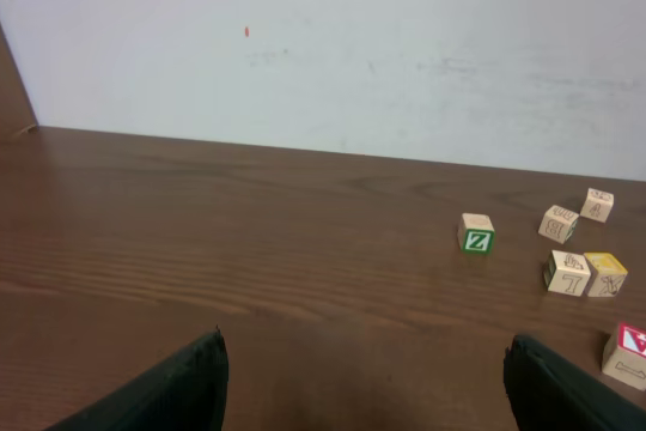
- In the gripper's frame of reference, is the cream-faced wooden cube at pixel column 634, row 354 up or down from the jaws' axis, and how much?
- It's 13.8 cm down in the gripper's frame.
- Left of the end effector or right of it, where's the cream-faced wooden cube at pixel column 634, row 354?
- Right, I think.
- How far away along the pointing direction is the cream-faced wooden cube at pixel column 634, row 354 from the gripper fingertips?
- 13.3 cm more.
